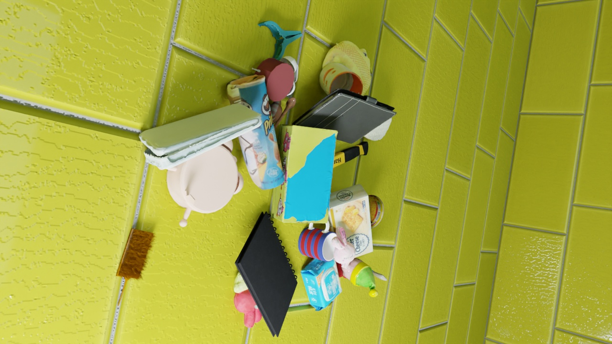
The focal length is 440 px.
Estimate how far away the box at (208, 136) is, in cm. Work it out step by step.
Endpoints: (144, 153), (261, 118)
Actual size ≈ 21.4 cm
Size in the image = √((261 - 144)² + (153 - 118)²) = 122 px
Distance from the camera = focal length · actual size / size in the image = 440 · 21.4 / 122 = 77.2 cm
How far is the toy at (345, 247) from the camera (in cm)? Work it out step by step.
Endpoints: (337, 229), (354, 259)
Actual size ≈ 8.6 cm
Size in the image = √((354 - 337)² + (259 - 229)²) = 34 px
Distance from the camera = focal length · actual size / size in the image = 440 · 8.6 / 34 = 111.3 cm
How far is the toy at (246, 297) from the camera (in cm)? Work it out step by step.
Endpoints: (235, 276), (259, 321)
Actual size ≈ 11.2 cm
Size in the image = √((259 - 235)² + (321 - 276)²) = 51 px
Distance from the camera = focal length · actual size / size in the image = 440 · 11.2 / 51 = 96.6 cm
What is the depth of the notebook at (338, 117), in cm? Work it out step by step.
Endpoints: (293, 124), (395, 112)
Actual size ≈ 24.8 cm
Size in the image = √((395 - 293)² + (124 - 112)²) = 103 px
Distance from the camera = focal length · actual size / size in the image = 440 · 24.8 / 103 = 105.9 cm
